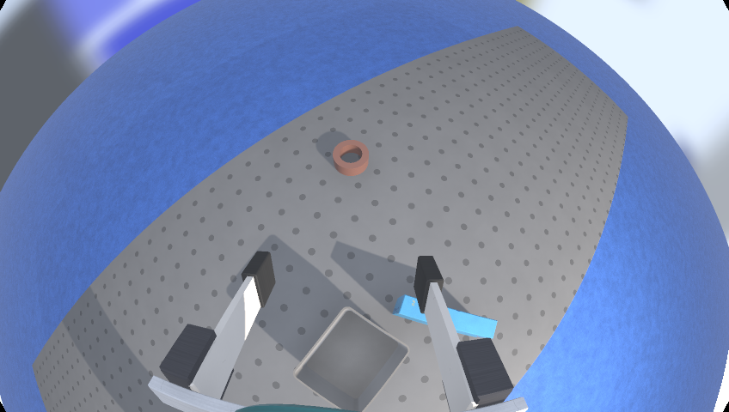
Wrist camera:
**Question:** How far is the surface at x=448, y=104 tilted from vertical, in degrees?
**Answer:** 90

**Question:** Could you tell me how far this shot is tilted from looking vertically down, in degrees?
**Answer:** 25

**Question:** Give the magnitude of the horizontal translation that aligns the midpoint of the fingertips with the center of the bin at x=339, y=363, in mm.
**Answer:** 73

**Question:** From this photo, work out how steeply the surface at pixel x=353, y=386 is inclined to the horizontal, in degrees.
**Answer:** 0

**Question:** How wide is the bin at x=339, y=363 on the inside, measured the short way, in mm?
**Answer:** 73

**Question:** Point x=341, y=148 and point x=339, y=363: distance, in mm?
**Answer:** 281

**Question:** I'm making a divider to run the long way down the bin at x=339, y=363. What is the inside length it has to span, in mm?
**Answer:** 86

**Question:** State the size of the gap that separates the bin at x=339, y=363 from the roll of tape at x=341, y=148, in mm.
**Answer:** 180

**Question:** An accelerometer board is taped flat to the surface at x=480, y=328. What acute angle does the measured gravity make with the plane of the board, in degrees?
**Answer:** 90

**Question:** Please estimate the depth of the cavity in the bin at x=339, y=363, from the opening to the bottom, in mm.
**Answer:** 60

